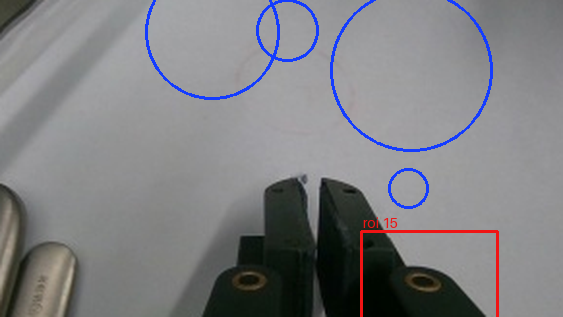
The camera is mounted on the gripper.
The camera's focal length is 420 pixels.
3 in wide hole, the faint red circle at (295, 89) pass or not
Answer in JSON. {"result": true}
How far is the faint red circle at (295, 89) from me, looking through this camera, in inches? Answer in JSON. {"result_in": 5.6}
